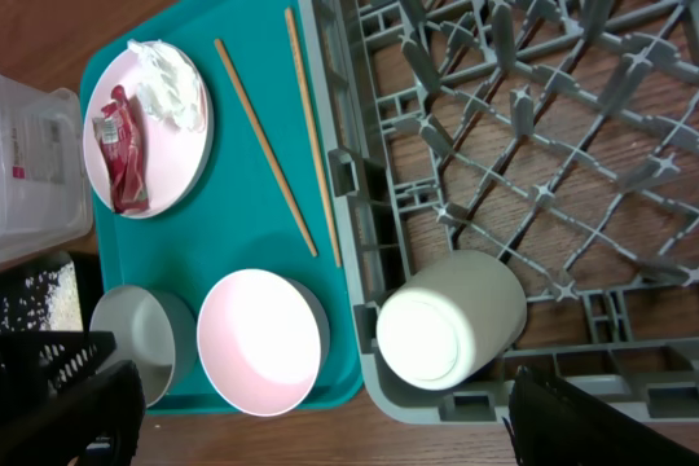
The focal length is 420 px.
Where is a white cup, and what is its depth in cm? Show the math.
Pixel: (453, 316)
Edge pixels: (415, 274), (484, 363)
Size in pixels = √((484 − 415)² + (363 − 274)²) = 113 px
Physical size ≈ 5.8 cm
Distance = focal length × physical size / size in pixels = 420 × 5.8 / 113 = 21.6 cm
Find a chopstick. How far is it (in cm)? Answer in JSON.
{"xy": [218, 43], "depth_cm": 41.9}
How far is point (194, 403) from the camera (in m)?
0.422
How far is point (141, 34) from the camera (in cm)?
45.8
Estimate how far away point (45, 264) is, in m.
0.534
